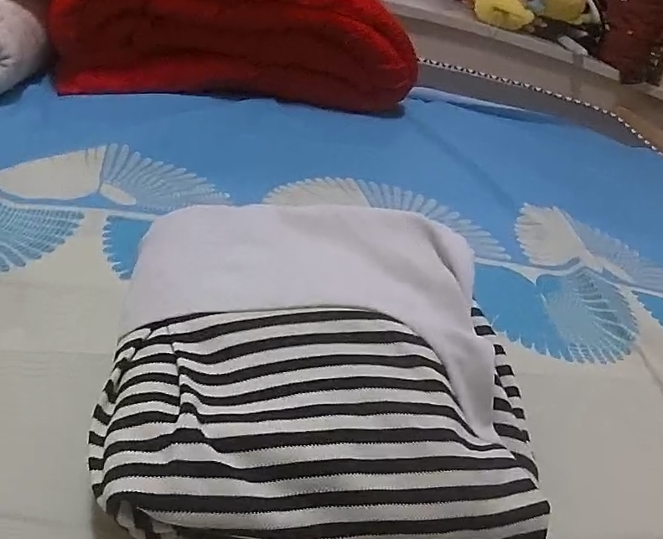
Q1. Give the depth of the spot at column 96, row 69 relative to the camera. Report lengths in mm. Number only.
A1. 873

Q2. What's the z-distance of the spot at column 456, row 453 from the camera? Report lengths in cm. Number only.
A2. 30.9

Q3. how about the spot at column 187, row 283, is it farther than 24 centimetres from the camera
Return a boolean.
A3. true

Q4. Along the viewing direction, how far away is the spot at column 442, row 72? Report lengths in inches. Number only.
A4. 54.7

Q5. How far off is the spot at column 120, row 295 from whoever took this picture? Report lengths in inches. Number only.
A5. 17.8

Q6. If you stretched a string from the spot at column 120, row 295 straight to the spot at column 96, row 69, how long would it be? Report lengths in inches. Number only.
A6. 22.4

